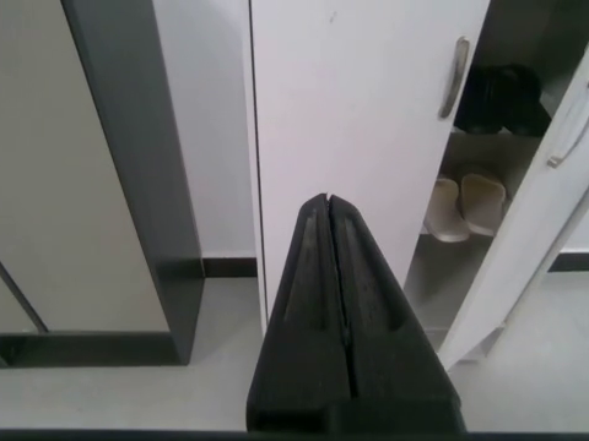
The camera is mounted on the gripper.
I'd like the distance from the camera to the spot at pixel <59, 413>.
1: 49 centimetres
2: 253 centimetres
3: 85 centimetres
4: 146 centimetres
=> 3
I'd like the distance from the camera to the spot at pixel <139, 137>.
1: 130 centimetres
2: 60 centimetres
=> 2
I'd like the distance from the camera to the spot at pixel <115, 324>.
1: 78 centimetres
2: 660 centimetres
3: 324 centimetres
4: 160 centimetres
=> 1
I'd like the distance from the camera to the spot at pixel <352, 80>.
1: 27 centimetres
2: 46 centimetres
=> 2
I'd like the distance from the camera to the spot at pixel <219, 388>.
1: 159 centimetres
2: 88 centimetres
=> 2
